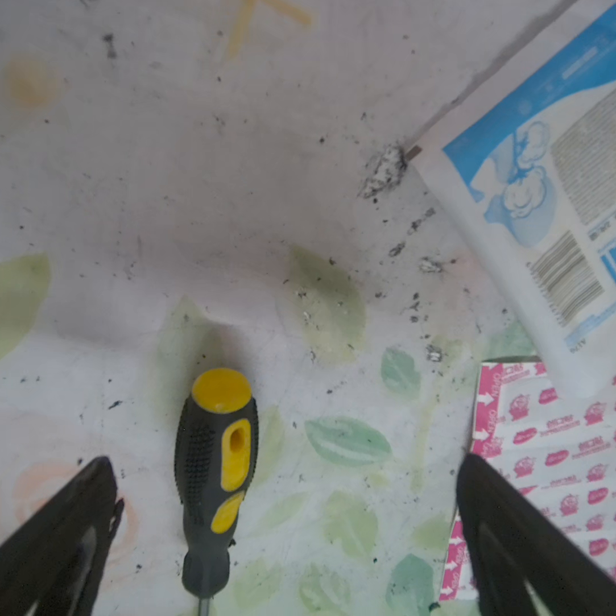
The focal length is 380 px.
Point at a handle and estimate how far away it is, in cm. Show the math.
Pixel: (217, 466)
Endpoints: (176, 488), (245, 495)
Size in pixels = √((245 − 176)² + (495 − 488)²) = 69 px
Real size ≈ 2.1 cm
Depth = focal length × real size / size in pixels = 380 × 2.1 / 69 = 11.6 cm
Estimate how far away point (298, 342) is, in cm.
13.1
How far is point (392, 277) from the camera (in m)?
0.128
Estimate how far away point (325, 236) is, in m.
0.121
